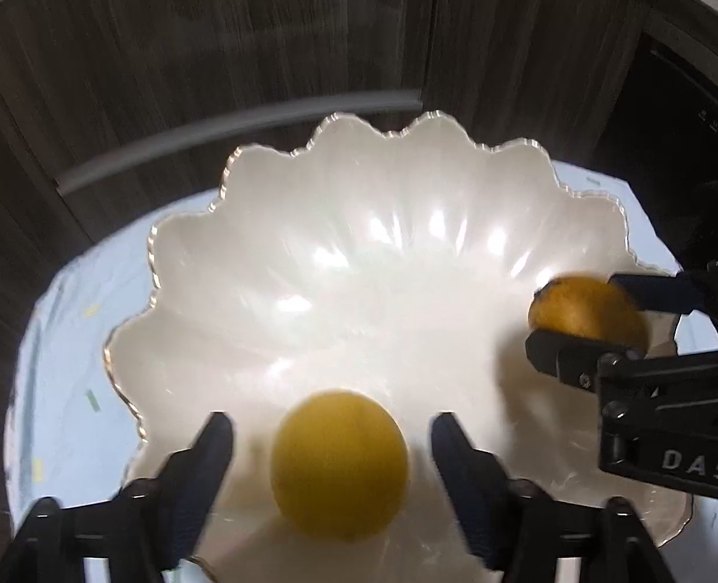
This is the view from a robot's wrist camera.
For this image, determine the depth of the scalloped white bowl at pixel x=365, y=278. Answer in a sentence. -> From the lens, the scalloped white bowl at pixel x=365, y=278 is about 0.21 m away.
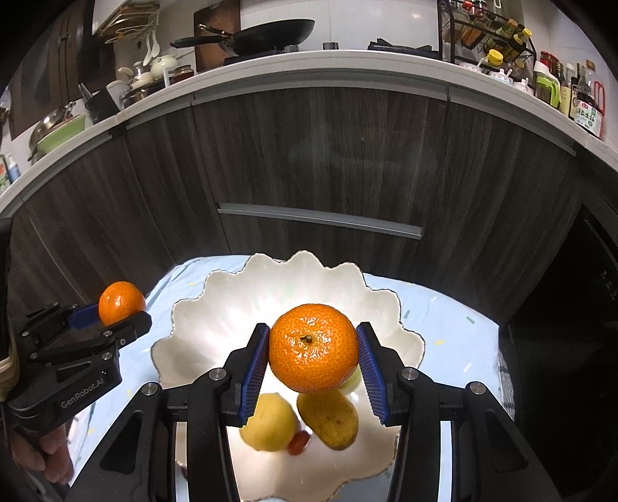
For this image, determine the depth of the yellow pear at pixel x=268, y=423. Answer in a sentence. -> From the lens, the yellow pear at pixel x=268, y=423 is about 0.17 m away.
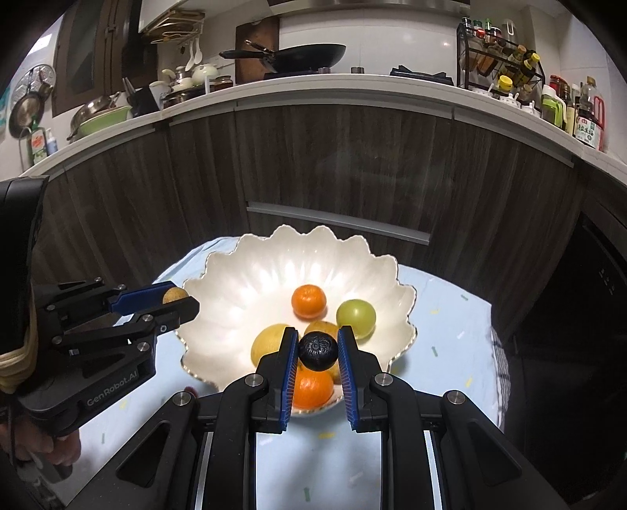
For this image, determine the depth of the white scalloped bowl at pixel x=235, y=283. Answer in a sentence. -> From the lens, the white scalloped bowl at pixel x=235, y=283 is about 0.34 m away.
